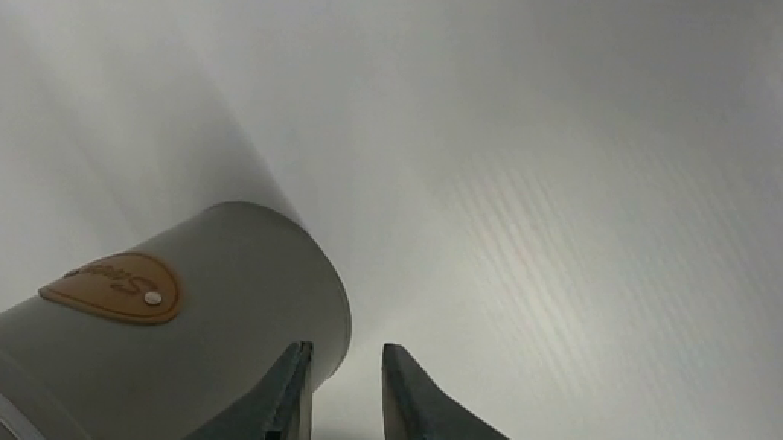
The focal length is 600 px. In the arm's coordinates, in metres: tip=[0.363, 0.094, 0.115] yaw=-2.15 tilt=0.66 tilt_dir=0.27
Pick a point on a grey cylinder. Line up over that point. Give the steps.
Grey cylinder: pixel (58, 376)
Going straight down, the gripper lands at: (482, 227)
Error right in the picture ≈ -0.074 m
Error up in the picture ≈ -0.014 m
Picture right, in the arm's axes = (cos(yaw), sin(yaw)) = (cos(-2.15), sin(-2.15)) = (-0.547, -0.837)
Picture up, in the arm's axes = (-sin(yaw), cos(yaw)) = (0.837, -0.547)
Move = error right · picture right + error up · picture up = -0.074 · (-0.547, -0.837) + (-0.014) · (0.837, -0.547) = (0.029, 0.070) m
Target = tip + move = (0.363, 0.094) + (0.029, 0.070) = (0.392, 0.164) m
Length of the move = √(0.029² + 0.070²) = 0.076 m
Already lined up (within 0.02 m)? 0.076 ≥ 0.02, so no
